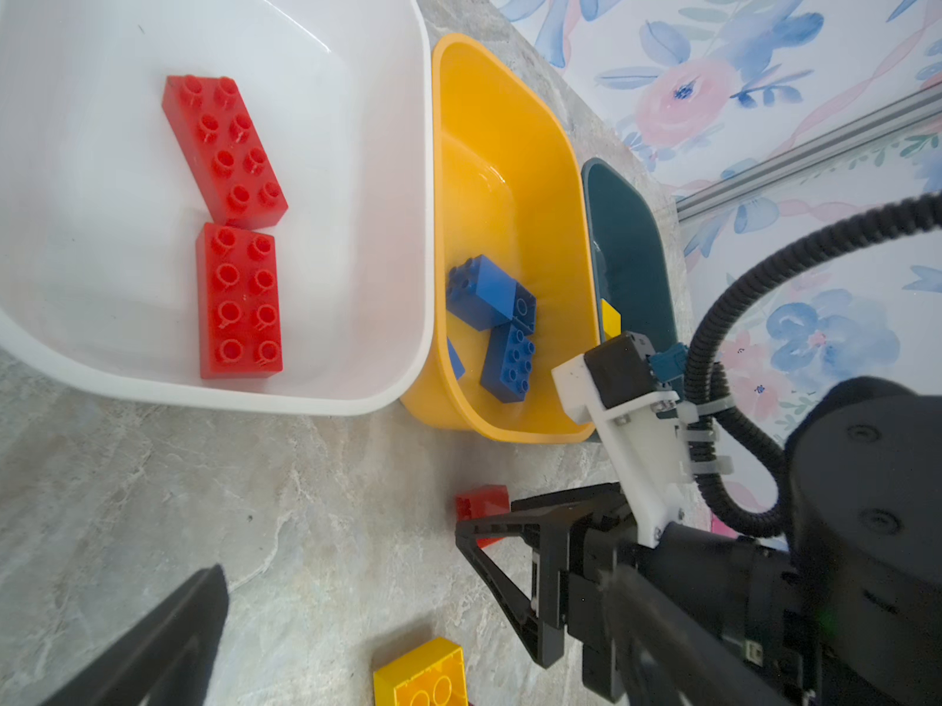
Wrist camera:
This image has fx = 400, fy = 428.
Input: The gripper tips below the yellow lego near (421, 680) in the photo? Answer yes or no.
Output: No.
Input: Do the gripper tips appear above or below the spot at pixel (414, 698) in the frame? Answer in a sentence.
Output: The gripper tips appear above the spot at pixel (414, 698) in the frame.
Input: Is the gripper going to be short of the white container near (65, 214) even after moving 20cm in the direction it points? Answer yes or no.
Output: no
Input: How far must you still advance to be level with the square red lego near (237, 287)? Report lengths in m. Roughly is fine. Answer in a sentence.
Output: To be level with the square red lego near (237, 287), the gripper must still advance 0.12m.
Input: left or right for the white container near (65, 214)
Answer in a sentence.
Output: Aligning the TCP with the white container near (65, 214) requires a shift to the left.
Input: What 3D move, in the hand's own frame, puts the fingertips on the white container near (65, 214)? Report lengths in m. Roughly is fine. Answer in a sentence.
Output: The TCP reaches the white container near (65, 214) after a tool-frame translation of 0.14m left, 0.07m up and 0.11m forward.
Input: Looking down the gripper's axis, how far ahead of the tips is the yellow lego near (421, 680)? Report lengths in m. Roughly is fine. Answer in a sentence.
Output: The axial distance from the jaws to the yellow lego near (421, 680) is 0.05m.
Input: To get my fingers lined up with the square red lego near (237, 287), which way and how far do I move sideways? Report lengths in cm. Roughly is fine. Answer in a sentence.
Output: The side offset from the fingertips to the square red lego near (237, 287) works out to 8cm left.
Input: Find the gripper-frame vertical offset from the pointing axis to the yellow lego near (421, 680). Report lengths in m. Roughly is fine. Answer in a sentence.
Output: For the arm to point straight at the yellow lego near (421, 680), its up/down shift in the gripper frame is 0.14m down.
